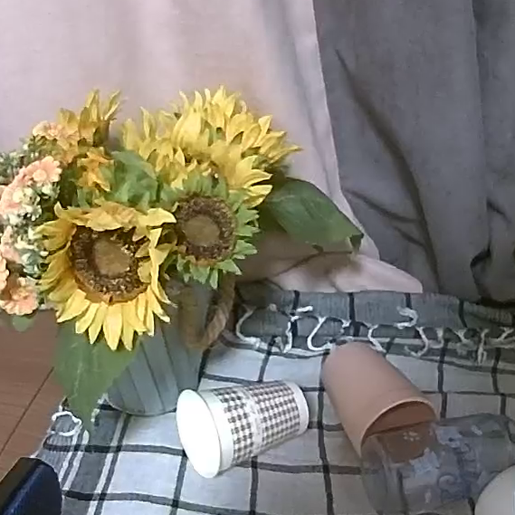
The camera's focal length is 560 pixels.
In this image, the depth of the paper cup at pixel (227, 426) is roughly 41 cm.
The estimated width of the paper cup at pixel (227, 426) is 6 cm.
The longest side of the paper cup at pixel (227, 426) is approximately 11 cm.
